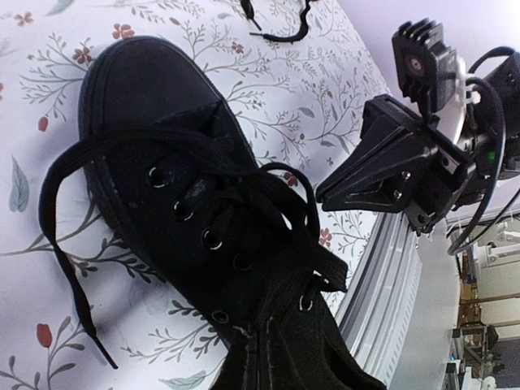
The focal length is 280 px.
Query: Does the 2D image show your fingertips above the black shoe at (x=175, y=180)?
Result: No.
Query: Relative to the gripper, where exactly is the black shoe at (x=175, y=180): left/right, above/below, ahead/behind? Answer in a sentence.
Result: Getting the fingertips onto the black shoe at (x=175, y=180) requires moving 0.032 m to the left, 0.046 m up and 0.033 m forward.
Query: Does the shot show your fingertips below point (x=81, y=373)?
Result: No.
